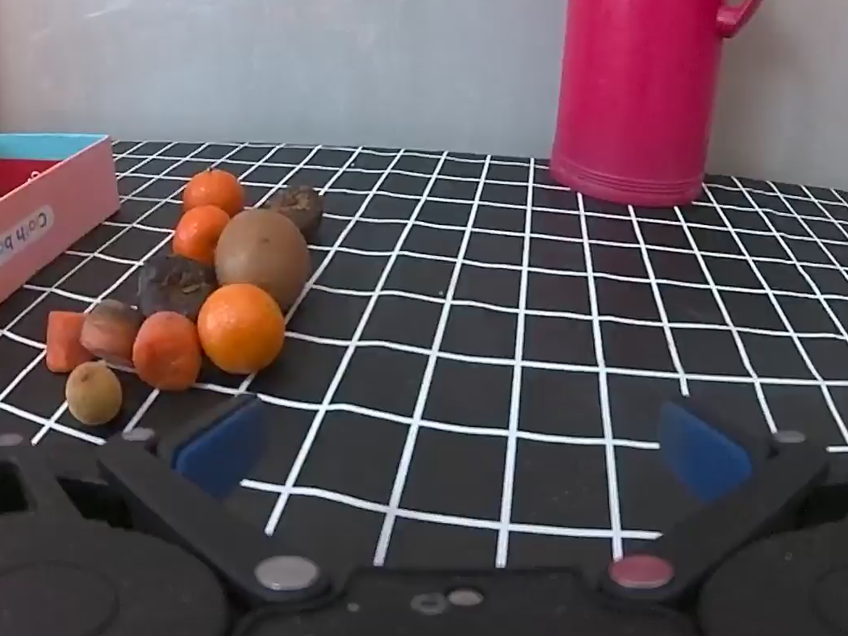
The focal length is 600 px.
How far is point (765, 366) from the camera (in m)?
0.279
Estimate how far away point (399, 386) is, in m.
0.259
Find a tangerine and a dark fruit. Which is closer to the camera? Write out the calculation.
Tangerine: at (240, 320), depth ≈ 24.1 cm
Dark fruit: at (308, 202), depth ≈ 37.2 cm
Comparison: 24.1 < 37.2
Closer: tangerine
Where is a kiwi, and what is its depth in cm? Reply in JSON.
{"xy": [263, 250], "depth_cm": 28.0}
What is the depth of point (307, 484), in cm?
20.5
